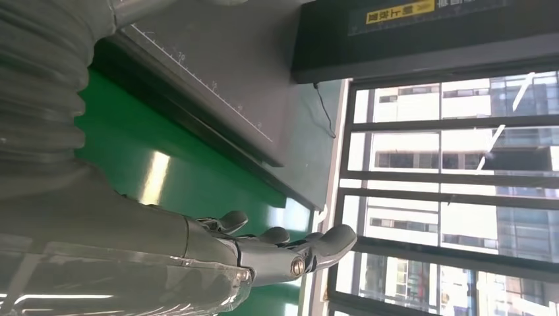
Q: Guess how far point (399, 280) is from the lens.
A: Somewhere near 241.0 cm.
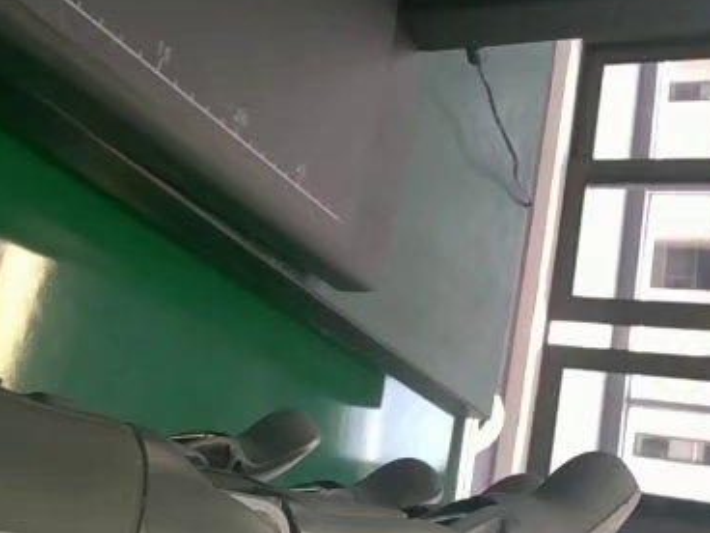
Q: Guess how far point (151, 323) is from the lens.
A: Somewhere near 40.4 cm.
